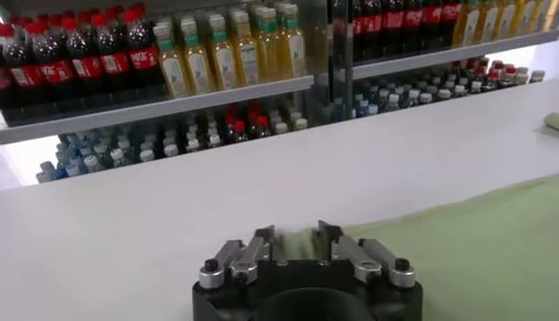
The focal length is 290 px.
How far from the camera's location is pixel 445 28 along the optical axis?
960 millimetres

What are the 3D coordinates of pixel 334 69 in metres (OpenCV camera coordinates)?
(0.155, -0.268, 0.806)

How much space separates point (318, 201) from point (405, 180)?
0.301 ft

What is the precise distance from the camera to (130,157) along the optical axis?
0.903 meters

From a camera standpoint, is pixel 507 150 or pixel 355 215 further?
pixel 507 150

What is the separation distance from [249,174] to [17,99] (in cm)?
80.5

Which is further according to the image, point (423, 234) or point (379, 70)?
point (379, 70)

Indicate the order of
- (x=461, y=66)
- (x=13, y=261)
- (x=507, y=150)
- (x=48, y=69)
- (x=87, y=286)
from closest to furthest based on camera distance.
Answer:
(x=87, y=286)
(x=13, y=261)
(x=507, y=150)
(x=48, y=69)
(x=461, y=66)

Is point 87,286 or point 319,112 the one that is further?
point 319,112

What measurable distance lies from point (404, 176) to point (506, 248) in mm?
103

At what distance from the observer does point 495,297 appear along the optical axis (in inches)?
7.02

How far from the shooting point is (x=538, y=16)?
101.5 cm

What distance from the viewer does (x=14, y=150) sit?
1.291 metres

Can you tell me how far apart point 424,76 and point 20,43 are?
1.358 m

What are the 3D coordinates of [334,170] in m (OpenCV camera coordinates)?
(0.059, 0.006, 0.309)

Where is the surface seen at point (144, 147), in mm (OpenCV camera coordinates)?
(-438, -56, 932)

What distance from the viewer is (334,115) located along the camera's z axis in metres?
0.872

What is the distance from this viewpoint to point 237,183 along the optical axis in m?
0.305

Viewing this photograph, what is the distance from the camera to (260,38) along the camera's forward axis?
32.71 inches

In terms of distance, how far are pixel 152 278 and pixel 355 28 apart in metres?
0.889

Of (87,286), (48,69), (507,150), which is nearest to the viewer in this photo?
(87,286)

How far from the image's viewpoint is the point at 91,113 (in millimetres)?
791

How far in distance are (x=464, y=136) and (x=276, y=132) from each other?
26.56 inches
